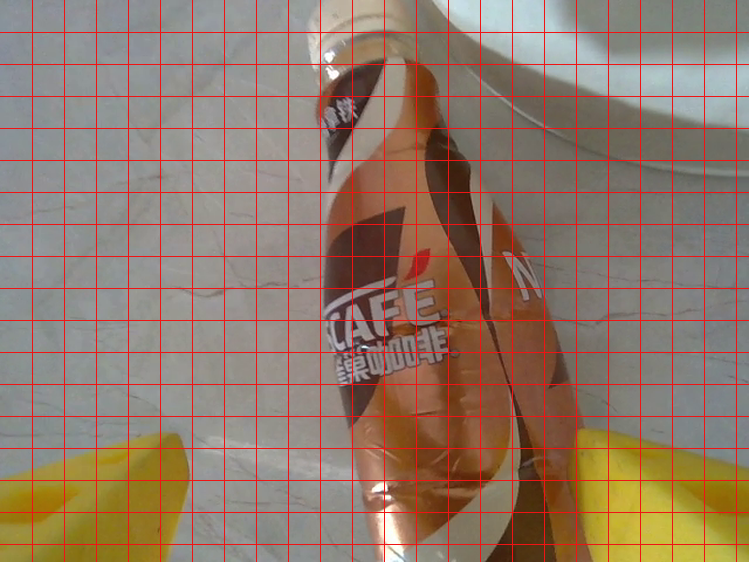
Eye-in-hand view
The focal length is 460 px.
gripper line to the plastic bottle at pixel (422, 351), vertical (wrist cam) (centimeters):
up: 1.5
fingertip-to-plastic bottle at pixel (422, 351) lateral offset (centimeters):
right: 1.0
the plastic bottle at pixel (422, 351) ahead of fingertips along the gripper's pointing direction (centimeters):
1.4
